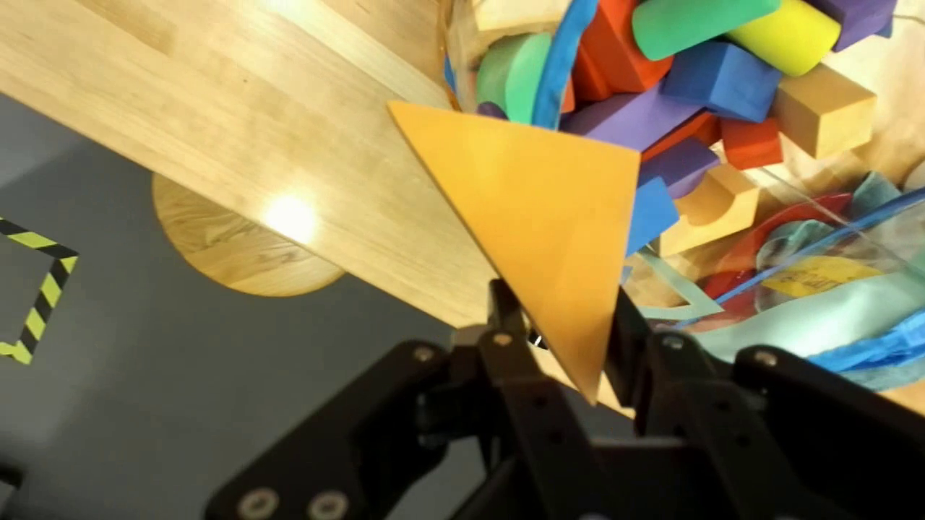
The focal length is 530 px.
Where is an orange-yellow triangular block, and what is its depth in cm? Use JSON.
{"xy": [538, 185], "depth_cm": 13.4}
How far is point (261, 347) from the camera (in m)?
1.749
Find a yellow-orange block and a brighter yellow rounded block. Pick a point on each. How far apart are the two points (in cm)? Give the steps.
Yellow-orange block: at (824, 105), depth: about 34.3 cm
Brighter yellow rounded block: at (791, 37), depth: about 32.9 cm
Offset in the image plane: about 4.9 cm
Depth offset = 34.3 - 32.9 = 1.4 cm
Distance = sqrt(offset in the image plane^2 + depth offset^2) = sqrt(4.9^2 + 1.4^2) = 5.1 cm
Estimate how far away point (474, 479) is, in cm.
210.4
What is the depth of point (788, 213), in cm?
54.6
